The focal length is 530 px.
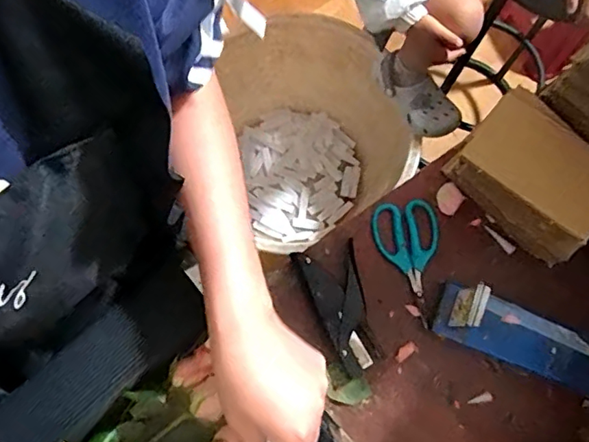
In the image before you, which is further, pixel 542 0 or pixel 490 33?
pixel 490 33

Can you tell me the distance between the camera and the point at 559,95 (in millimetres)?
527

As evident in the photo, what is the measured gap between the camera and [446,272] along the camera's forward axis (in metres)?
0.64

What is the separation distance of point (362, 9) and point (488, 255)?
0.48 metres

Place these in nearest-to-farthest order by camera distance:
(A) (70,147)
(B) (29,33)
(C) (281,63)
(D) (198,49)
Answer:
(B) (29,33) → (A) (70,147) → (D) (198,49) → (C) (281,63)

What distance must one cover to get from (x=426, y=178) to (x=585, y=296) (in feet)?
0.77

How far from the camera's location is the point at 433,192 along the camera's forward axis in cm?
64.5

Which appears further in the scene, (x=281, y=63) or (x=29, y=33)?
(x=281, y=63)

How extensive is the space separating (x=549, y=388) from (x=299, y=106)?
1.10 metres

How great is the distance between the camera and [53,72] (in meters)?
0.23

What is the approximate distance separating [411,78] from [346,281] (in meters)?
0.64

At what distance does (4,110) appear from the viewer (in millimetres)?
233

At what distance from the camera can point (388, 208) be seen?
2.094 feet

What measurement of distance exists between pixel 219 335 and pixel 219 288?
34mm

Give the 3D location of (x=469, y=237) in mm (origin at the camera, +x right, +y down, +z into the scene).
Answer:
(210, 19, 640)

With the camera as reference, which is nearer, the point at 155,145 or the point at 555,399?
the point at 155,145

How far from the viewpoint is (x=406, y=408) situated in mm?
598

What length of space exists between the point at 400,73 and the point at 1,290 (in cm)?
96.9

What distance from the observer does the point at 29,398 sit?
0.47m

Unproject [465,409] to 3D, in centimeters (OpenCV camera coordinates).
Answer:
(19.1, 21.0, 59.4)

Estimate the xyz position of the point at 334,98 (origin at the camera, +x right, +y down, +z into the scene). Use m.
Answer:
(0.112, -0.339, 1.477)

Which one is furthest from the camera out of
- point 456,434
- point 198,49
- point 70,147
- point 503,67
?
point 503,67

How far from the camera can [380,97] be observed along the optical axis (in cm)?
137.4
